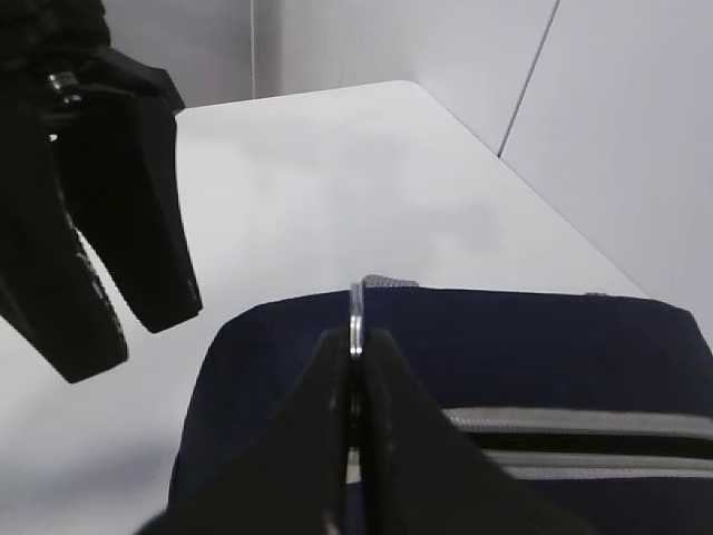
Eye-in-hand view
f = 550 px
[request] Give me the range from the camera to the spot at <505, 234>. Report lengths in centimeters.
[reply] 58.5 cm
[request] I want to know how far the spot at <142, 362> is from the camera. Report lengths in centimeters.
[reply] 42.2 cm
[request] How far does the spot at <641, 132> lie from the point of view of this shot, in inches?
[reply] 19.7 in
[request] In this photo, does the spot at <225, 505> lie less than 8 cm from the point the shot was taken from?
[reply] yes
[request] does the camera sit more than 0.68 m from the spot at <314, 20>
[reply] yes
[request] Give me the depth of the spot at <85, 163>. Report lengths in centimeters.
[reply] 18.4 cm
